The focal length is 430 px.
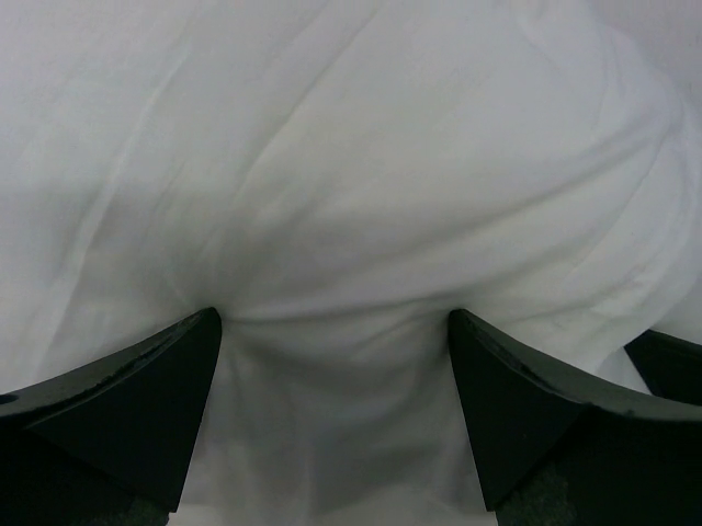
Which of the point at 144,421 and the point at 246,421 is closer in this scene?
the point at 144,421

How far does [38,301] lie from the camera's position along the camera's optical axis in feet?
0.446

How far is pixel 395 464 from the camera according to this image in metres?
0.161

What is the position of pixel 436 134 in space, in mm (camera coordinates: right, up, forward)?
(31, 48, 153)

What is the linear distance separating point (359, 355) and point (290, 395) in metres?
0.029

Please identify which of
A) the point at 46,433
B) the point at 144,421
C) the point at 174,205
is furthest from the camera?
the point at 174,205

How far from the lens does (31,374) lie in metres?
0.135

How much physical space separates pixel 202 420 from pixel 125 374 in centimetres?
6.1

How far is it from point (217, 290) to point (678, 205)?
187 mm

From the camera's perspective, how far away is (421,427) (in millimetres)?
159

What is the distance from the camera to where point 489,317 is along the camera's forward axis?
161 mm

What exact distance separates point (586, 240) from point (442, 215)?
59 mm

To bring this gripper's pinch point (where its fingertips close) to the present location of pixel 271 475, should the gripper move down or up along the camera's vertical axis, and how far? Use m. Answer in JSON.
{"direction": "down", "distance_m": 0.057}

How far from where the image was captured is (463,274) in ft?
0.513

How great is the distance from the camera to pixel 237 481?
14.8cm

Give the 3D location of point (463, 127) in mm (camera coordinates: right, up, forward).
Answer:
(41, 50, 154)

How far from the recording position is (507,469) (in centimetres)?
9.5

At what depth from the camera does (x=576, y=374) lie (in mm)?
88

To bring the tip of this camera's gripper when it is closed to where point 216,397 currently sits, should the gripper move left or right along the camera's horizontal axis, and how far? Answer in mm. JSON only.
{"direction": "left", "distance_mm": 40}

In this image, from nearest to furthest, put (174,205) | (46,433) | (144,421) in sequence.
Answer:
1. (46,433)
2. (144,421)
3. (174,205)

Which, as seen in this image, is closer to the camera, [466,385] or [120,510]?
[120,510]

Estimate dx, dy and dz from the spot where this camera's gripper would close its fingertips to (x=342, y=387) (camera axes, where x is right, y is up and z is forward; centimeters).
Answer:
(0.3, -2.6, 0.8)

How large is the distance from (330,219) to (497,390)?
0.077 meters

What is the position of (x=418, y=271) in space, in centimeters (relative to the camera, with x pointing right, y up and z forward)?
(2.5, -0.1, 15.5)

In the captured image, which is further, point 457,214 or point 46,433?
point 457,214

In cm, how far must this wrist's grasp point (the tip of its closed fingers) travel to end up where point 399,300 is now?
2.5

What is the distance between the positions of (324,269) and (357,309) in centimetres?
1.9
